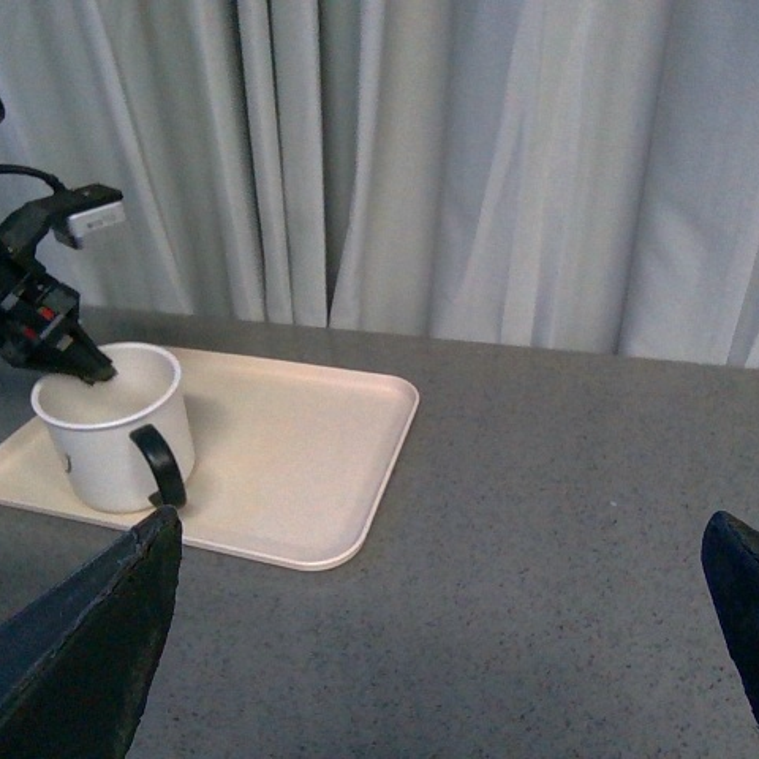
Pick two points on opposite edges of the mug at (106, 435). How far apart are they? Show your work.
Real size ~ 8.9 cm
Endpoints: (60, 459), (183, 397)
Size in the image = sqrt((183 - 60)**2 + (459 - 397)**2) = 138 px
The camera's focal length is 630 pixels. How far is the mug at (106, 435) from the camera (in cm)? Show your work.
Distance = focal length * real size / size in the image = 630 * 8.9 / 138 = 40.6 cm
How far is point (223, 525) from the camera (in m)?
0.429
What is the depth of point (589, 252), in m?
0.589
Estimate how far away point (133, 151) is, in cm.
61.1
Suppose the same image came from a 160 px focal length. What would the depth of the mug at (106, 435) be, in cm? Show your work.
Distance = focal length * real size / size in the image = 160 * 8.9 / 138 = 10.3 cm
